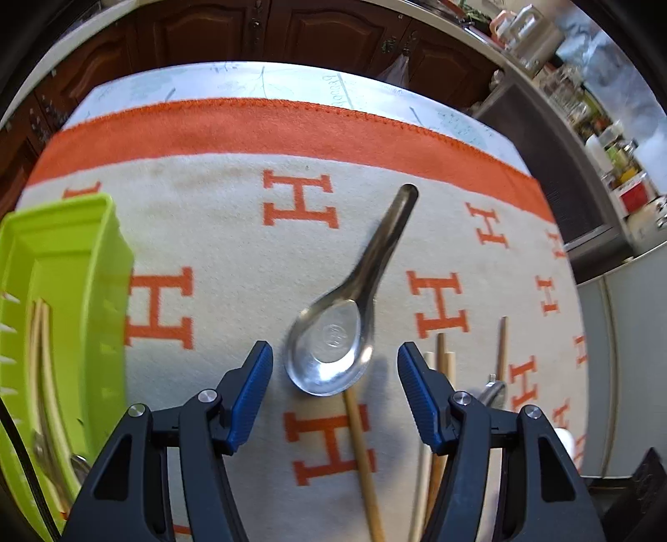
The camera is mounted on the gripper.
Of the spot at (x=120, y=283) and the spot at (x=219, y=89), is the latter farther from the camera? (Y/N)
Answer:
Y.
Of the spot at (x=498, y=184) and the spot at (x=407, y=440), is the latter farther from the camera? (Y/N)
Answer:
N.
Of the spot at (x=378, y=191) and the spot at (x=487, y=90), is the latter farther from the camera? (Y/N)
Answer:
Y.
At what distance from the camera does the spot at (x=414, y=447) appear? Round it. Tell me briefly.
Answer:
The scene depth at the spot at (x=414, y=447) is 13 cm.
